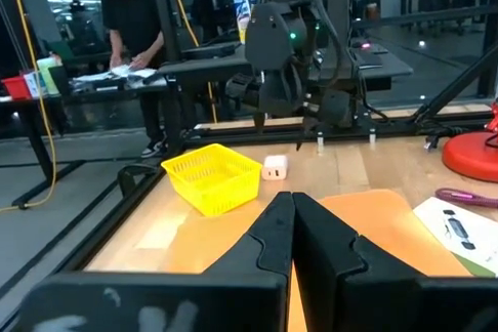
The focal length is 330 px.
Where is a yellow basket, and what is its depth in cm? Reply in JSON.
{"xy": [216, 189], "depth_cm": 48.1}
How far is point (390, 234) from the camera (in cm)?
37.2
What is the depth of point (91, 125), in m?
3.689
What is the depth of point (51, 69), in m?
2.049
